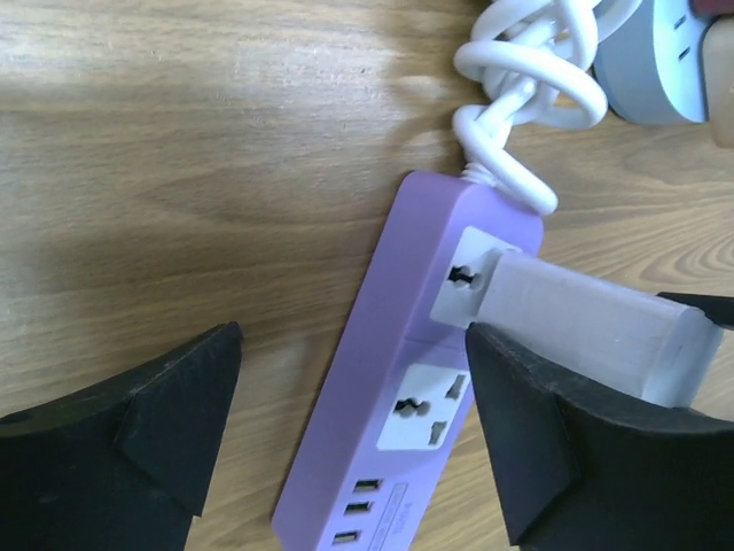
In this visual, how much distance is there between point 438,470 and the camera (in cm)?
17.8

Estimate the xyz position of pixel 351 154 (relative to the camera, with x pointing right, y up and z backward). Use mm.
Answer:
(-6, 44, -154)

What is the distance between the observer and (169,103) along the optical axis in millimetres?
124

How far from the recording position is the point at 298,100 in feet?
0.46

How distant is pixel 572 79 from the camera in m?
0.13

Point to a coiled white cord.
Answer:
[522, 82]

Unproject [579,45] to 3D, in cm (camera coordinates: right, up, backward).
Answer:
(6.4, 7.3, -13.7)

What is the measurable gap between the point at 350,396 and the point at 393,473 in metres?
0.03

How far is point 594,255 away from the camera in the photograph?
238 millimetres

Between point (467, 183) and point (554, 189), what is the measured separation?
0.08 meters

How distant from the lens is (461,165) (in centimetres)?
17.8

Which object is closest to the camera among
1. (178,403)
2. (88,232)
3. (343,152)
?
(178,403)

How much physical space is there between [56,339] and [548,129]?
0.653 ft

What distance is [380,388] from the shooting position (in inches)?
5.90

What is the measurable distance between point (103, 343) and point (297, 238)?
68 mm

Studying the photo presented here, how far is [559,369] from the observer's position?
10.1 centimetres

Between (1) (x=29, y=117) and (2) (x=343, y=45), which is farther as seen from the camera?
(2) (x=343, y=45)
